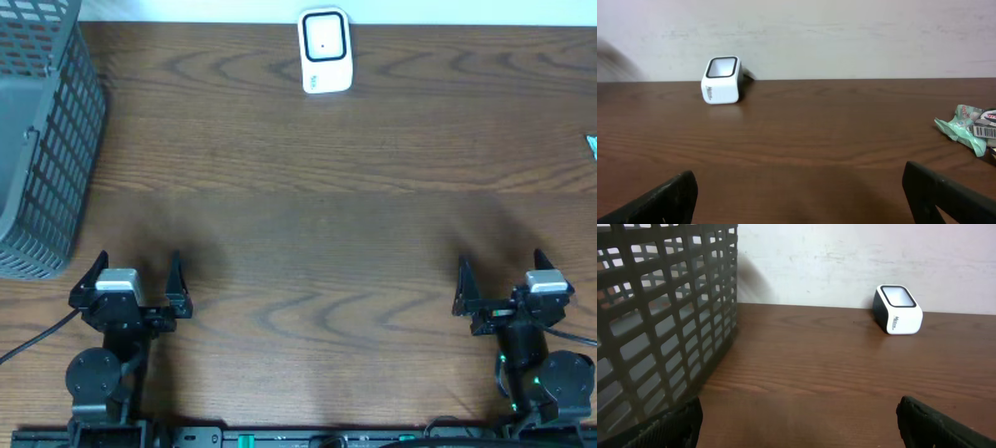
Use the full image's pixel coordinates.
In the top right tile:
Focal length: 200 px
How long is a straight line from the fingertips to the white label at 985,131? Measure in inches. Format: JSON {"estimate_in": 14.5}
